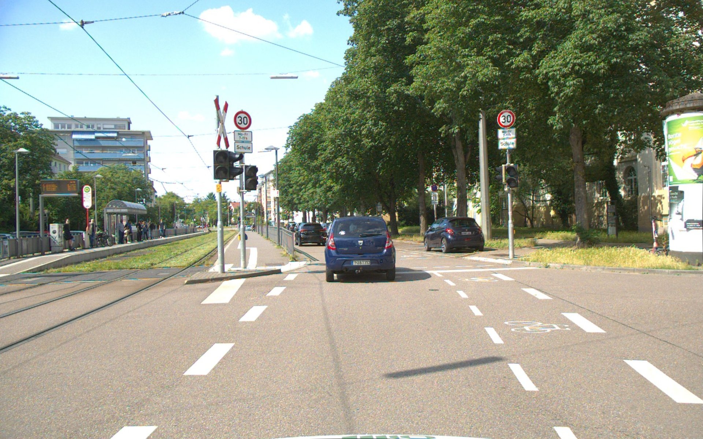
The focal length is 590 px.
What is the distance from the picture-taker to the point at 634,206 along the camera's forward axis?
137ft

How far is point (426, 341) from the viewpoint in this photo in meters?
7.52

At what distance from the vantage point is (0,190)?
5454 centimetres

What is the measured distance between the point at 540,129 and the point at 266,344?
62.2 feet

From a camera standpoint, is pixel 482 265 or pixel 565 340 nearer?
pixel 565 340

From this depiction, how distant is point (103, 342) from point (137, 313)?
8.16 ft

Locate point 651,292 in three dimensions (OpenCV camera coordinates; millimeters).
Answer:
(5687, 1406, 11419)

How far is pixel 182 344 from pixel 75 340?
5.10ft

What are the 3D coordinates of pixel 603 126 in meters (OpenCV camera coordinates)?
(8.50, -2.96, 20.41)

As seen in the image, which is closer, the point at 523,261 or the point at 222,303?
the point at 222,303

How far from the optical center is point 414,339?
7.61 metres

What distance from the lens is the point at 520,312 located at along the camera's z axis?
31.3ft

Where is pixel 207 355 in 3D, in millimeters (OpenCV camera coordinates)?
(-1722, 1531, 6786)

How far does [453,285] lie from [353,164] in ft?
89.0

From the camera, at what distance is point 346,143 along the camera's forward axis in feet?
126

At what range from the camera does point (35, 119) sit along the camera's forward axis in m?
57.7

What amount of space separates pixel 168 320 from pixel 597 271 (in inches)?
421

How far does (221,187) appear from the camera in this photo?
15696mm

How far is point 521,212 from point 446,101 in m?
43.1

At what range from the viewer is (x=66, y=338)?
310 inches

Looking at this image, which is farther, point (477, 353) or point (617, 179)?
point (617, 179)

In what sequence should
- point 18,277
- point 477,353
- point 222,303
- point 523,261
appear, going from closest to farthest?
point 477,353, point 222,303, point 523,261, point 18,277

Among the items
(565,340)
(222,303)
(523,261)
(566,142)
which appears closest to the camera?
(565,340)
